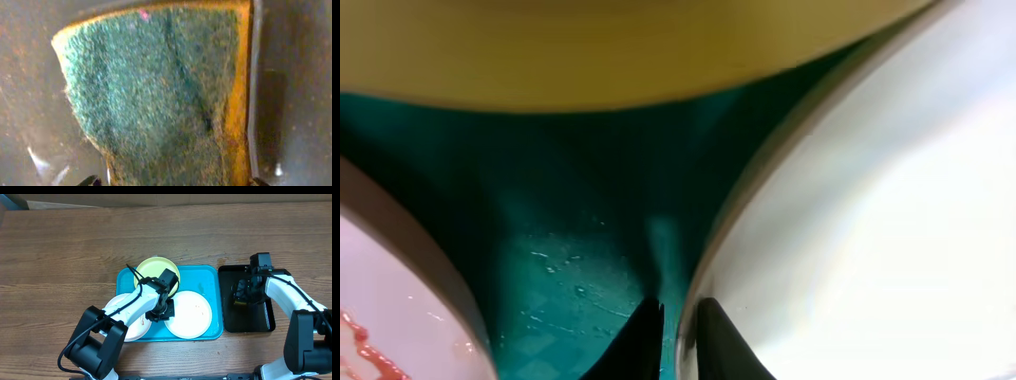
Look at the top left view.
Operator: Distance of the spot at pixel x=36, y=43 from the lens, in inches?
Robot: 3.8
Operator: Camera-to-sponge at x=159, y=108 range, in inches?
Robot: 3.1
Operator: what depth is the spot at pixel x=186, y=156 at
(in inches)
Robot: 3.2
